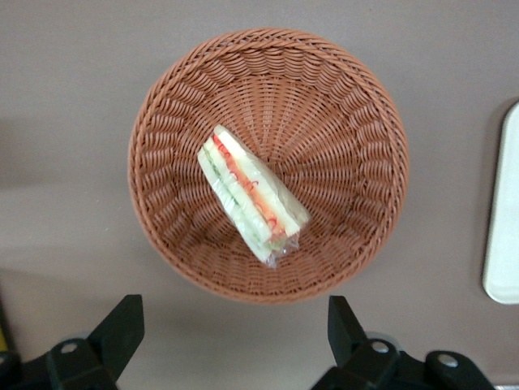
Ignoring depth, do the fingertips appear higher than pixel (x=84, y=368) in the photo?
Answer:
Yes.
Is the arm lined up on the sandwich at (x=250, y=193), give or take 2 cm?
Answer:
no
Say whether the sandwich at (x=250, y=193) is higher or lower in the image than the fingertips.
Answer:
In the image, the sandwich at (x=250, y=193) appears higher than the fingertips.
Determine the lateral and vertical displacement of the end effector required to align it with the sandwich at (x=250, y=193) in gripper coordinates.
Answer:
It's 0.3 cm to the right and 3.5 cm up in the gripper's frame.
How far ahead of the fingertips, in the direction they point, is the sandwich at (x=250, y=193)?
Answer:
13.6 cm more.
